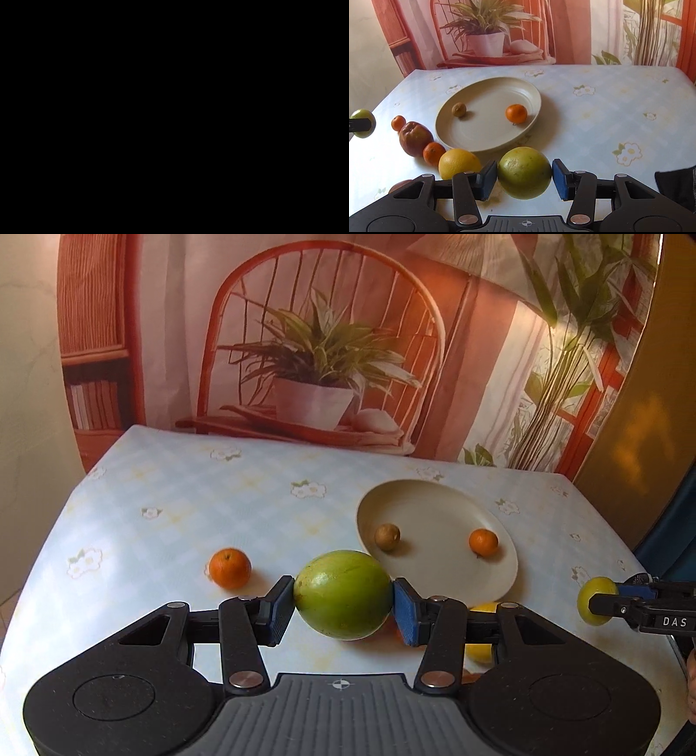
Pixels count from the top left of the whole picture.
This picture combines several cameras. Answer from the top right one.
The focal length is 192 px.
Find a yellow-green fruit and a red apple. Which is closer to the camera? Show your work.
Yellow-green fruit: pixel (524, 172), depth ≈ 12.6 cm
Red apple: pixel (415, 138), depth ≈ 27.4 cm
Compare the depths: 12.6 < 27.4
Answer: yellow-green fruit
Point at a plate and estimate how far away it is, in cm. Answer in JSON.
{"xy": [492, 83], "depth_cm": 40.2}
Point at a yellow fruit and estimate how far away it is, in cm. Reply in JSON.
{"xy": [458, 164], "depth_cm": 21.9}
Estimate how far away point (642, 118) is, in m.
0.285
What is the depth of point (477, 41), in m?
0.581
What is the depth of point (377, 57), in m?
0.788
